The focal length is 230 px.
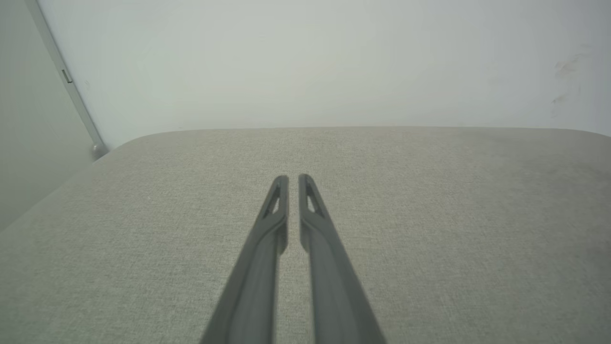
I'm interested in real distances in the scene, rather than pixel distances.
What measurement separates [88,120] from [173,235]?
73.4cm

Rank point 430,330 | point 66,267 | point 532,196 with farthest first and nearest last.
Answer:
point 532,196
point 66,267
point 430,330

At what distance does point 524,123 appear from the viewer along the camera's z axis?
681 mm

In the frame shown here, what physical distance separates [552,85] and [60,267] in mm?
1072

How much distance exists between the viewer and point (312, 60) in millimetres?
606

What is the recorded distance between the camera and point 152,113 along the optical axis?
69.6 cm

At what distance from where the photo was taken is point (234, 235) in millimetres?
243

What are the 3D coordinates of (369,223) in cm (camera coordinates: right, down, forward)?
(7.0, 6.4, 25.3)

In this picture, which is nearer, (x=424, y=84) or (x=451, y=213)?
(x=451, y=213)

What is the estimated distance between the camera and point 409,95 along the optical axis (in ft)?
2.125

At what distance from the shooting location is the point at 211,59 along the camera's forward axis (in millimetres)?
611

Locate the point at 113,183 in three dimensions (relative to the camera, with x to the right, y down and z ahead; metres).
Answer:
(-0.284, 0.028, 0.335)

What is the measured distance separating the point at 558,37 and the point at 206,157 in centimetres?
89.2

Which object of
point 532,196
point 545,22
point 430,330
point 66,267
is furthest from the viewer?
point 545,22

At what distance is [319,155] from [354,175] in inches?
2.89

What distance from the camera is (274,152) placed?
393 millimetres

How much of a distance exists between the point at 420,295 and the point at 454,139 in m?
0.333

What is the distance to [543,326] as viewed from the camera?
17.1cm

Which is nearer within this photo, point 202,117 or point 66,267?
point 66,267

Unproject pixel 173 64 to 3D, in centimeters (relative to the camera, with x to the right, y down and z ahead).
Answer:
(-35.7, -27.1, 61.9)

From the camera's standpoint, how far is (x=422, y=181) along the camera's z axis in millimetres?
311

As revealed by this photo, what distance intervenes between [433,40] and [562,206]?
47.2 cm

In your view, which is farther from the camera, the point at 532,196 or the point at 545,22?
the point at 545,22
